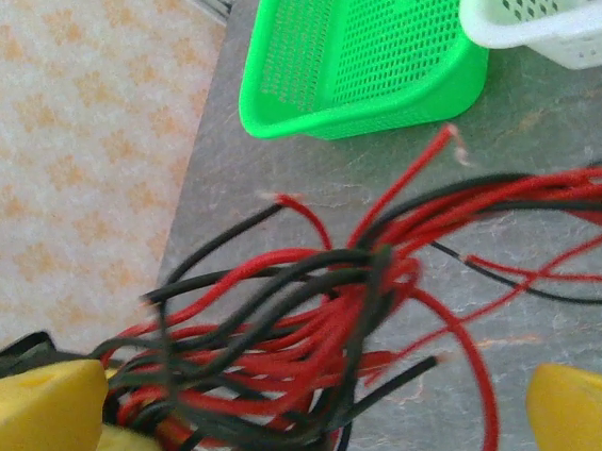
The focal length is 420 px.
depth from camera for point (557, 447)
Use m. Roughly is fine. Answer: Looks like 0.08 m.
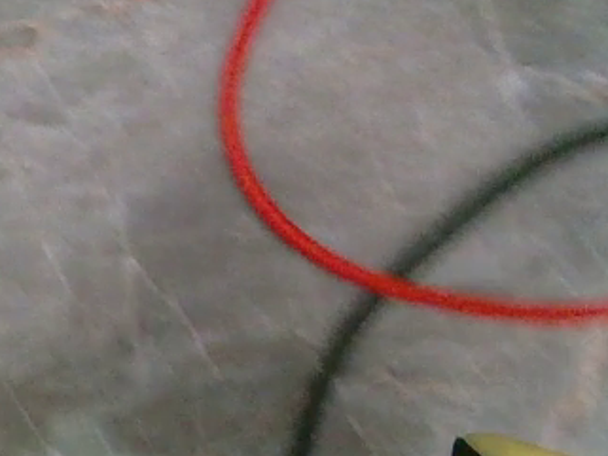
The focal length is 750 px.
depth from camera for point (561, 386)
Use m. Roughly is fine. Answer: Looks like 0.14 m.
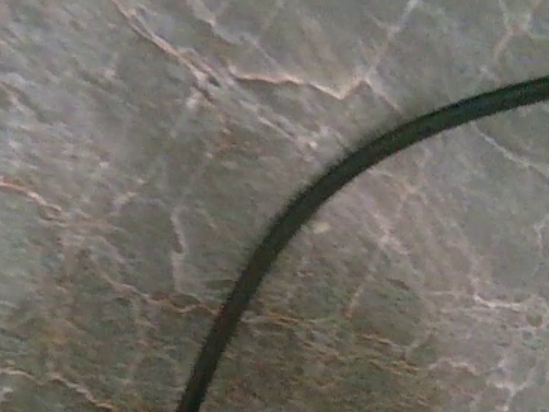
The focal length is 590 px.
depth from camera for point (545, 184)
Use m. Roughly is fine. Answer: Looks like 0.10 m.
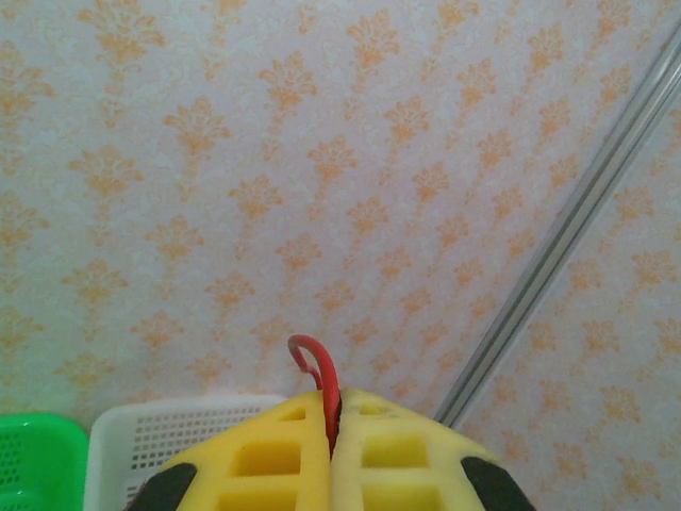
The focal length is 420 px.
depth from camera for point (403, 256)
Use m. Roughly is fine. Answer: Looks like 0.58 m.
